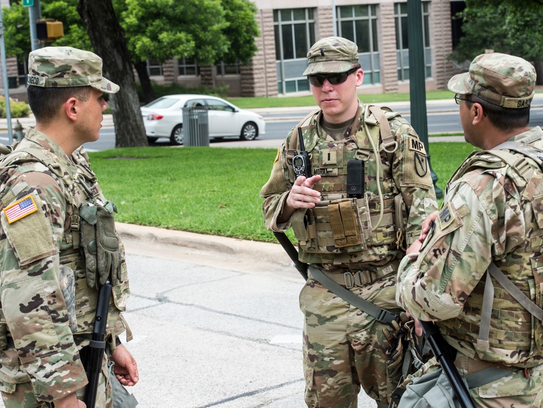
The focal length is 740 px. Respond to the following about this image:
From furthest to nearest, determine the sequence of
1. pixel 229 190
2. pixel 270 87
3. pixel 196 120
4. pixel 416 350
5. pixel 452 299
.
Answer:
pixel 270 87, pixel 196 120, pixel 229 190, pixel 416 350, pixel 452 299

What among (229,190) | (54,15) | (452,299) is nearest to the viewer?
(452,299)

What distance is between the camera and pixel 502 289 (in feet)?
8.41

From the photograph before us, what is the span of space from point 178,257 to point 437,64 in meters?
42.3

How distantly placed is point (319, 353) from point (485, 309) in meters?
1.18

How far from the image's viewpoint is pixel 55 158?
2813 mm

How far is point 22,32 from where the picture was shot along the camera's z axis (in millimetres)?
36448

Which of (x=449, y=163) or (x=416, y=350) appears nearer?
(x=416, y=350)

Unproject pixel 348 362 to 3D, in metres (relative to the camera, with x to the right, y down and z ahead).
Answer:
(0.37, 0.77, 3.56)

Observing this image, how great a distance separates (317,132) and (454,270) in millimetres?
1420

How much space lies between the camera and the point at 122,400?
3.08m

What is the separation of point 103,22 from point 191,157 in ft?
12.2

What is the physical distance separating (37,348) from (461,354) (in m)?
1.52

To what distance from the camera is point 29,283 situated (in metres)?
2.54

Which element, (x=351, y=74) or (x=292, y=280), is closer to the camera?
(x=351, y=74)

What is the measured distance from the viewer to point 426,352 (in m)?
3.11

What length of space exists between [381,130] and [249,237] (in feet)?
16.9

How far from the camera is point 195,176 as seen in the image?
13.3m

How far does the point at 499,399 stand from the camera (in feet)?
8.67

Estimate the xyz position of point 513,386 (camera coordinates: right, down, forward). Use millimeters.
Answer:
(860, 649, 2624)

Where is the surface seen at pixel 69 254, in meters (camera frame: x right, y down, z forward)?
(-0.77, 0.19, 2.82)

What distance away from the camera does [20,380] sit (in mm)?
2702

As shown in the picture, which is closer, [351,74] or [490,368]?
[490,368]
